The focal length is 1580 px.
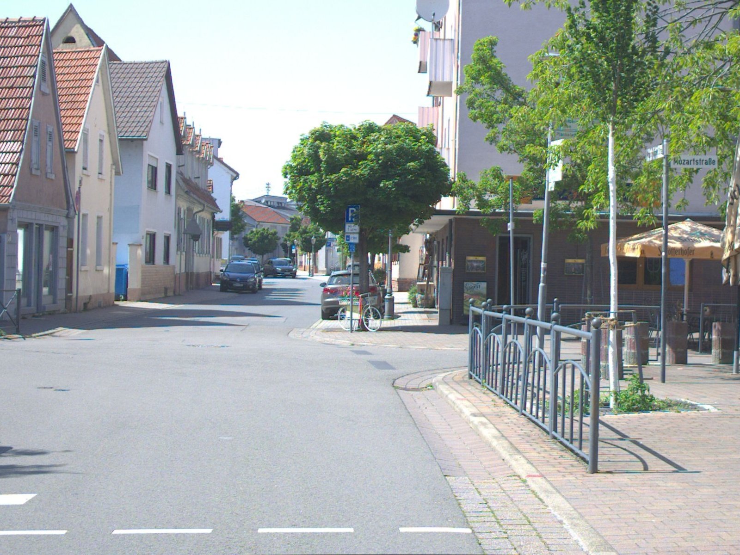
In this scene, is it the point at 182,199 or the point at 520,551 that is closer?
the point at 520,551

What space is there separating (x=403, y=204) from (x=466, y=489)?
90.3 ft

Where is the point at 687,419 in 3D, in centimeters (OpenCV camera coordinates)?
(287, 128, 1432)

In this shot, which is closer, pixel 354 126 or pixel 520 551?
pixel 520 551

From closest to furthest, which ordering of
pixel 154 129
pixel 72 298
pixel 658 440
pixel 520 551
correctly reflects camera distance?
pixel 520 551
pixel 658 440
pixel 72 298
pixel 154 129

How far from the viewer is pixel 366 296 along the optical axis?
3848 cm

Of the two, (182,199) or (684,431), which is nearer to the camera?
(684,431)

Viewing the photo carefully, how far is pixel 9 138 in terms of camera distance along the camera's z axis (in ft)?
127

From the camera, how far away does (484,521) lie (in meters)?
8.92

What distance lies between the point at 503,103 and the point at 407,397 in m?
17.4

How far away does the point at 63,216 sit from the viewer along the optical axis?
41935 mm

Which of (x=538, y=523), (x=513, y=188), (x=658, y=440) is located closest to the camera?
(x=538, y=523)

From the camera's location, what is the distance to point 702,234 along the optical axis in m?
33.4

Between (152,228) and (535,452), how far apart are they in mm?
46426

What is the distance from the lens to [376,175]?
37.2 meters

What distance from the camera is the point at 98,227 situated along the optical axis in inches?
1853

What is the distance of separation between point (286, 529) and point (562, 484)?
2.38 meters

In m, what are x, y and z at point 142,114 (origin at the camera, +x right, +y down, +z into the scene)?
(-8.40, -5.97, 58.53)

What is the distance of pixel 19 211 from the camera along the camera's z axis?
37.6 meters

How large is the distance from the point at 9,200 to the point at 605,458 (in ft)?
94.4

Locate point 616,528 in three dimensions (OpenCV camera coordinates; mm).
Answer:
(1352, 1368, 8699)

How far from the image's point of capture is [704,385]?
61.5ft

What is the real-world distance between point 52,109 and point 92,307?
709cm
